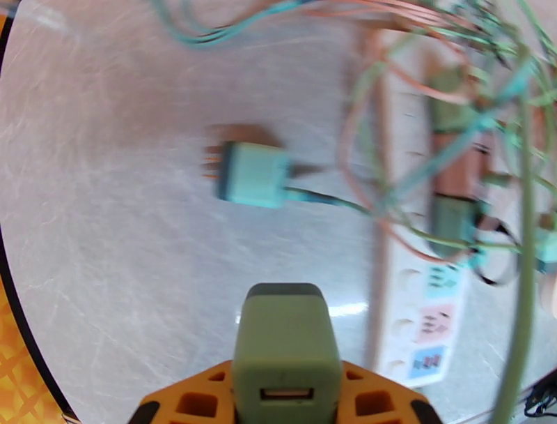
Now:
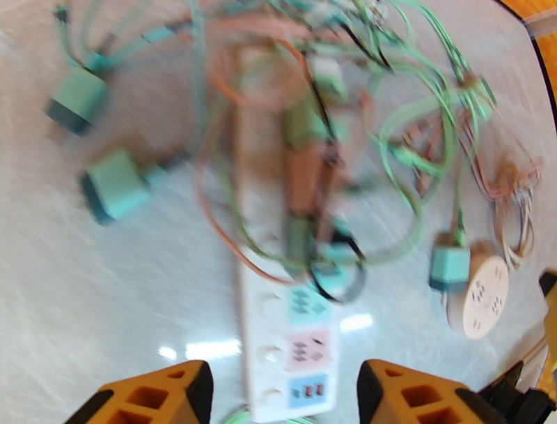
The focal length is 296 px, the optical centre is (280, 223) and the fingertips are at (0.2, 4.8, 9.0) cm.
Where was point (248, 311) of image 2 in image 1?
[391, 286]
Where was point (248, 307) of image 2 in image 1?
[391, 283]
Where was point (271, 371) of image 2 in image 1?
[401, 343]
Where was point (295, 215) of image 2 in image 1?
[445, 197]
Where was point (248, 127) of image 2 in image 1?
[396, 107]
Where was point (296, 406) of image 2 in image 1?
[414, 376]
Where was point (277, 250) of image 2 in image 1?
[422, 227]
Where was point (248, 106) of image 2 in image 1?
[397, 84]
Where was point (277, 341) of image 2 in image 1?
[412, 314]
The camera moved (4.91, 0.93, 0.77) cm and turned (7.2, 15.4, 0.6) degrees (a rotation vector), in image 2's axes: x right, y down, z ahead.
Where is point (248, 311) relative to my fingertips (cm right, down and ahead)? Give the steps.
In image 1: (391, 286)
Lens distortion: too large to triangulate
Depth ≈ 19.9 cm
Right of the camera ≈ -2.2 cm
Down from the camera ≈ 6.1 cm
Offset = (right, down, depth) − fingertips = (-2.2, 6.1, 19.9) − (0.2, 4.8, 9.0) = (-2.4, 1.3, 10.9) cm
Between the fingers? no
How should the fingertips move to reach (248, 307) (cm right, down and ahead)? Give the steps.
In image 1: (391, 283)
Lens distortion: too large to triangulate
Depth ≈ 19.9 cm
Right of the camera ≈ -2.2 cm
Down from the camera ≈ 5.9 cm
Offset = (right, down, depth) − fingertips = (-2.2, 5.9, 19.9) − (0.2, 4.8, 9.0) = (-2.4, 1.1, 10.9) cm
Between the fingers? no
